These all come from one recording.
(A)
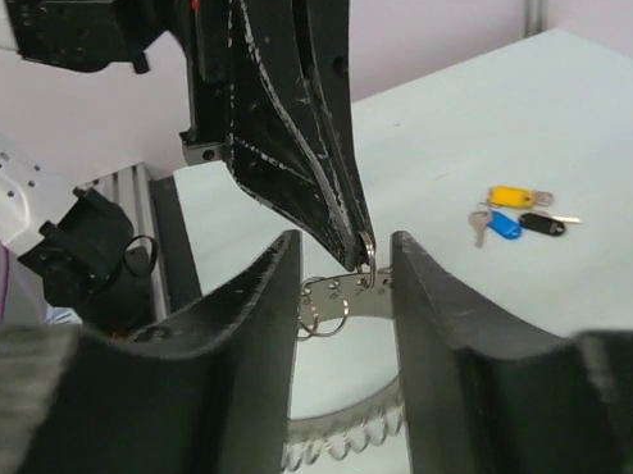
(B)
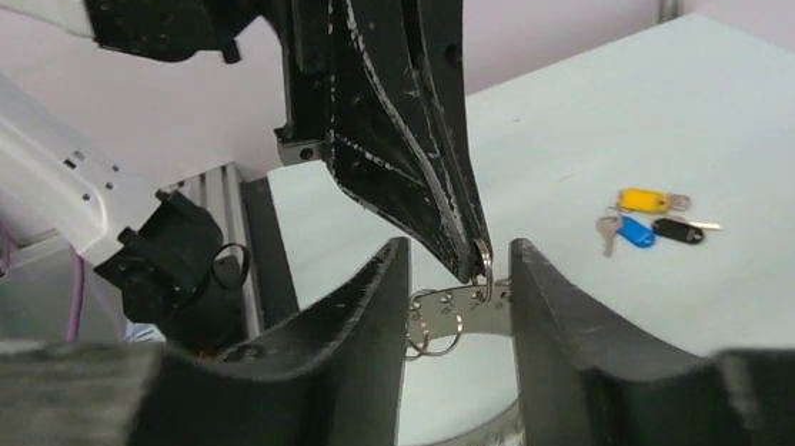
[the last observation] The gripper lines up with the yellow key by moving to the right.
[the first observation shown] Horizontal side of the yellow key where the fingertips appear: left
